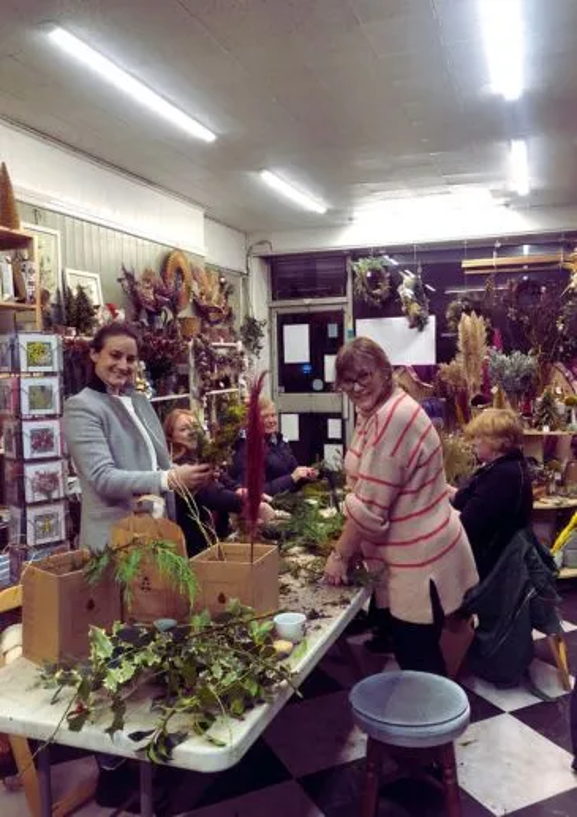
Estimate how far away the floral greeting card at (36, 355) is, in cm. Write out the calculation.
Opposite edges: (17, 353), (62, 353)
Real span ≈ 24.1 cm
Span in the image = 62 − 17 = 45 px
Focal length ≈ 680 px
Distance = focal length × real span ÷ span in the image = 680 × 24.1 ÷ 45 = 364.2 cm
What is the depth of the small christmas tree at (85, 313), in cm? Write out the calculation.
Opposite edges: (83, 288), (84, 335)
Real span ≈ 29.7 cm
Span in the image = √((84 − 83)² + (335 − 288)²) = 47 px
Distance = focal length × real span ÷ span in the image = 680 × 29.7 ÷ 47 = 429.7 cm
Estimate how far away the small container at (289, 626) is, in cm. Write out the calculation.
Opposite edges: (273, 627), (306, 627)
Real span ≈ 8.2 cm
Span in the image = 306 − 273 = 33 px
Distance = focal length × real span ÷ span in the image = 680 × 8.2 ÷ 33 = 169.0 cm
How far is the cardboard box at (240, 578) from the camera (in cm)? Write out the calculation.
Opposite edges: (191, 566), (279, 566)
Real span ≈ 22.3 cm
Span in the image = 279 − 191 = 88 px
Distance = focal length × real span ÷ span in the image = 680 × 22.3 ÷ 88 = 172.3 cm
